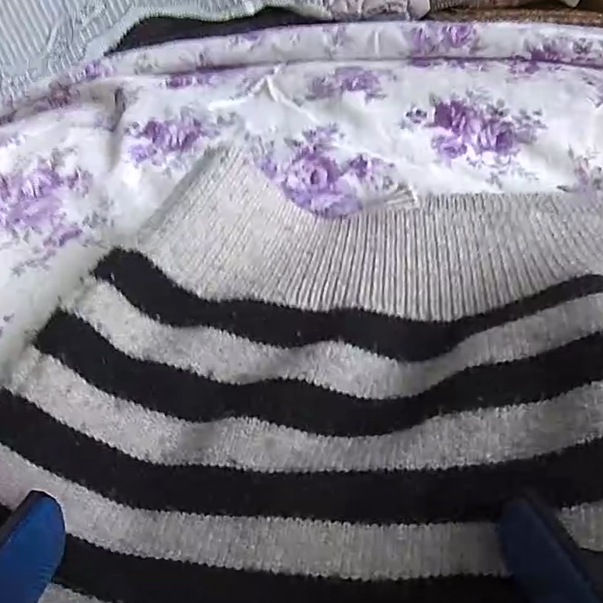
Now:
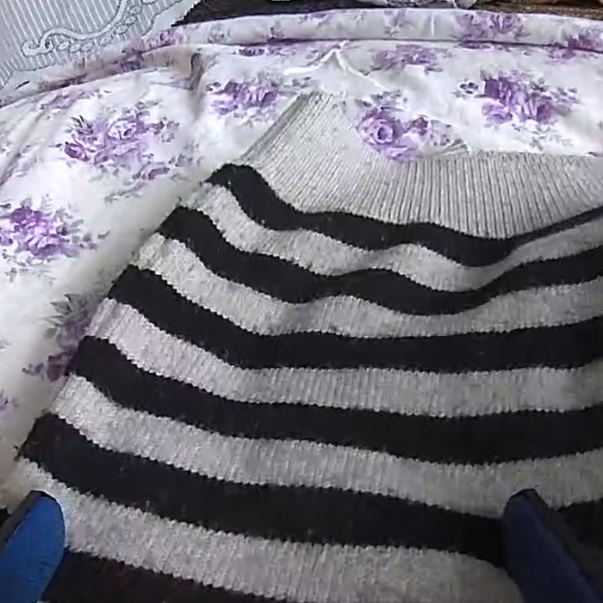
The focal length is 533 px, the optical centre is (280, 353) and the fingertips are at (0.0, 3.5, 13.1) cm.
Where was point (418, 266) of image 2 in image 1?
[339, 371]
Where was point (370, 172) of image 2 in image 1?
[291, 239]
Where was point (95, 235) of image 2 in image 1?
[0, 317]
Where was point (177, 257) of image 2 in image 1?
[53, 378]
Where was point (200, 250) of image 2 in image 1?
[80, 364]
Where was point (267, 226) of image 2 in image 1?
[163, 323]
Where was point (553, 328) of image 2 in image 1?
[500, 467]
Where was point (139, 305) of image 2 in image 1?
[10, 440]
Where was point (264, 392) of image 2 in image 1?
[152, 543]
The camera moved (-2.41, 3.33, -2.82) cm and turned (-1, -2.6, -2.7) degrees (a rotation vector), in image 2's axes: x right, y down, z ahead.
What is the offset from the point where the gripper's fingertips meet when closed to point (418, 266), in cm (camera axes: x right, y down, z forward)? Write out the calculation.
In image 1: (339, 371)
Lens distortion: small
Corrected for the turn = (339, 371) rotated by (1, 2.6, 2.7) degrees = (363, 365)
Parallax in y = 365 - 266 = 99 px
Pixels from centre = 365 - 353 = 12 px
Depth = (focal length * move down - pixels from centre * move ahead) / parallax = (533 * 3.33 - 12 * (-2.82)) / 99 = (1774.89 - (-33.84)) / 99 = 1808.73 / 99 = 18.3 cm
Right of the camera ~ 4.9 cm
Down from the camera ~ -3.1 cm
From the fingertips = (right, down, depth) - fingertips = (4.9, -3.1, 18.3) - (0.0, 3.5, 13.1) = (4.9, -6.6, 5.2) cm
Would the fingertips close on that exact spot? no
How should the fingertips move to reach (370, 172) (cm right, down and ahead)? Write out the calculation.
In image 1: (291, 239)
Lens distortion: too large to triangulate
Depth by eye ~ 21.5 cm
Right of the camera ~ 3.9 cm
Down from the camera ~ -7.7 cm
From the fingertips = (right, down, depth) - fingertips = (3.9, -7.7, 21.5) - (0.0, 3.5, 13.1) = (3.9, -11.2, 8.4) cm
Would the fingertips close on that exact spot? no
